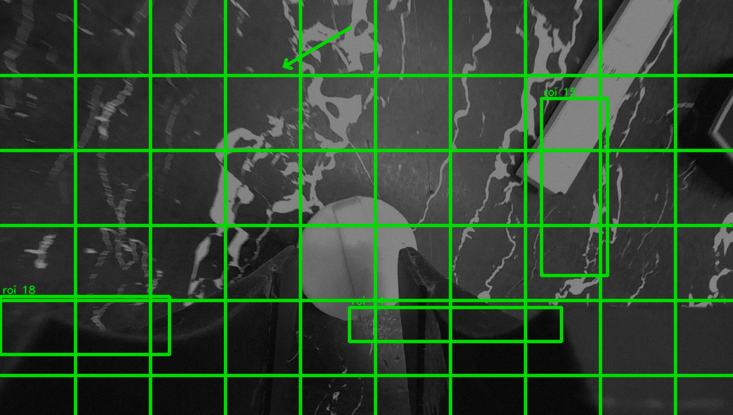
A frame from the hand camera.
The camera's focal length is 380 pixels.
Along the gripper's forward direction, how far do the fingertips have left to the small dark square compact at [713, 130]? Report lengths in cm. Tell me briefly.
7.7 centimetres from the fingertips.
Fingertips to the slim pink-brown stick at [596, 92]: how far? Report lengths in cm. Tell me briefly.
Something like 15.3 centimetres.
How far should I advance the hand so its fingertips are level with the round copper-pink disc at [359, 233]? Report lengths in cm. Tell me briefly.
2.5 centimetres from the fingertips.
